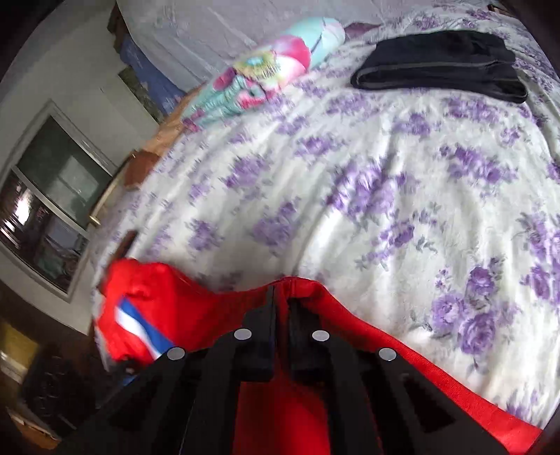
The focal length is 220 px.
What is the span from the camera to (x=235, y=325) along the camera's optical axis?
127 mm

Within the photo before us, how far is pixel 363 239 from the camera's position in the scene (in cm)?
12.9

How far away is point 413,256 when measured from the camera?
0.10m

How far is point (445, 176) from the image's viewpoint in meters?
0.11

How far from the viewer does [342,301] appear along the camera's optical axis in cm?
11.6

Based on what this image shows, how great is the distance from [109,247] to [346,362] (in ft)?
1.98

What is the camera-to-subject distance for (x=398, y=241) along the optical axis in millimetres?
114

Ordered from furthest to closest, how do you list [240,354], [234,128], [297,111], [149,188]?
1. [149,188]
2. [234,128]
3. [297,111]
4. [240,354]

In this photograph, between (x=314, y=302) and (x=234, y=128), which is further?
(x=234, y=128)

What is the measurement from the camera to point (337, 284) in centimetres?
12.4

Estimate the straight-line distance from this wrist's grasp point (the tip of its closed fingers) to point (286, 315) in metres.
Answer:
0.03

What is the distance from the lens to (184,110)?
0.55 m

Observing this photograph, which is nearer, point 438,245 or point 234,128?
point 438,245

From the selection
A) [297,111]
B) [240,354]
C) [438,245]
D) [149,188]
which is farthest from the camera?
[149,188]

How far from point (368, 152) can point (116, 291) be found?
28.3cm

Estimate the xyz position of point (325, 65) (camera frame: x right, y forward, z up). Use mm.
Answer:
(102, 370, 399)

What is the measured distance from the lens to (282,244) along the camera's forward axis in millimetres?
166

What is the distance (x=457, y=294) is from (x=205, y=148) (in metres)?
0.45

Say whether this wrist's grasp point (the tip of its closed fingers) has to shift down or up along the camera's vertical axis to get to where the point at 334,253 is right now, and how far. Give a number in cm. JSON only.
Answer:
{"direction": "up", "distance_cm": 2.7}

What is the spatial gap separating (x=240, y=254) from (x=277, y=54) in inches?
15.69

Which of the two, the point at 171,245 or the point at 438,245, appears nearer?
the point at 438,245

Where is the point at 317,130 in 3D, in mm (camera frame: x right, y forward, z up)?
(44, 231, 130)

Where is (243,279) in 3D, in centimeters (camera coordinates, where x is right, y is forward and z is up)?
(-3.0, 16.8, -3.2)

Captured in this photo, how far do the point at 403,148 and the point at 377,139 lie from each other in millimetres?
31

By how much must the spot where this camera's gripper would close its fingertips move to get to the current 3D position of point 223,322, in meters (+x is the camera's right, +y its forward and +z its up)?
(-0.040, 0.006, -0.020)

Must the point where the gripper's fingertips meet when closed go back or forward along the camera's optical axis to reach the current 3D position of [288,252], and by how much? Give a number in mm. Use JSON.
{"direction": "forward", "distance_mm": 29}

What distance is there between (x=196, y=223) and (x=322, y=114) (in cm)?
21.4
